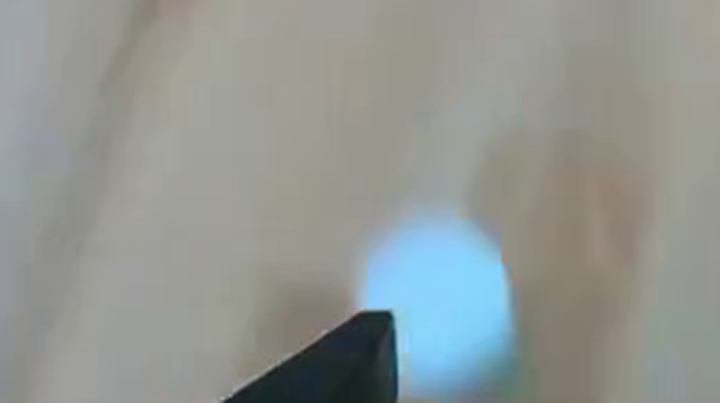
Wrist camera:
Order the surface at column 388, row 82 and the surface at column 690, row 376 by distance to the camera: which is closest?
the surface at column 690, row 376
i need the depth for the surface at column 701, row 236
approx. 0.226m
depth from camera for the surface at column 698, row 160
approx. 0.232m
